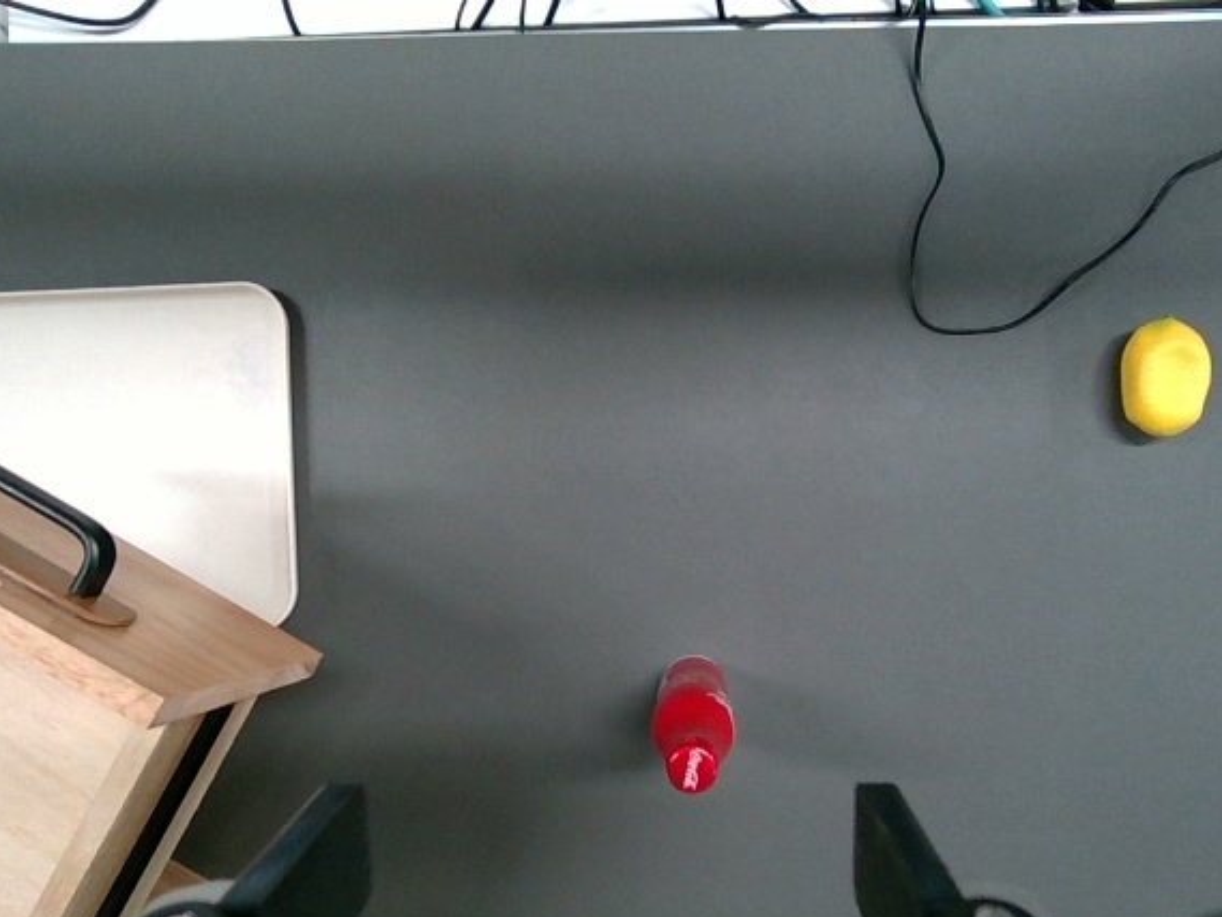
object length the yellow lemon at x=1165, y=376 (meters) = 0.08
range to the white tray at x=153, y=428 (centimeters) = 64
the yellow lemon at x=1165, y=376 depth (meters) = 0.57
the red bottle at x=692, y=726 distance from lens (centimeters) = 47
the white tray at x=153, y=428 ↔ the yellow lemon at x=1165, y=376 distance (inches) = 29
